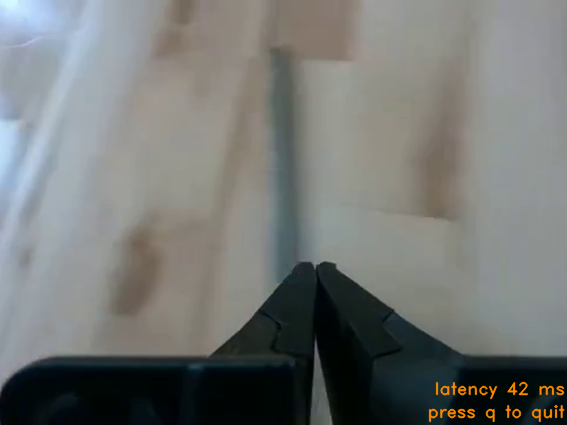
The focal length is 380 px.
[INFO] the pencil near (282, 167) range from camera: 14.9 cm.
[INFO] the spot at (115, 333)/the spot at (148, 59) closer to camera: The spot at (115, 333).
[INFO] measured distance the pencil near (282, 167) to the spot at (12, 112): 12.9 cm.
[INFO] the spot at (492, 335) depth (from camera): 12.2 cm.
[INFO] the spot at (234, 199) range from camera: 14.7 cm.
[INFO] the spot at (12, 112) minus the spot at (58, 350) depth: 3.7 cm.
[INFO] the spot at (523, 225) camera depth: 13.1 cm.
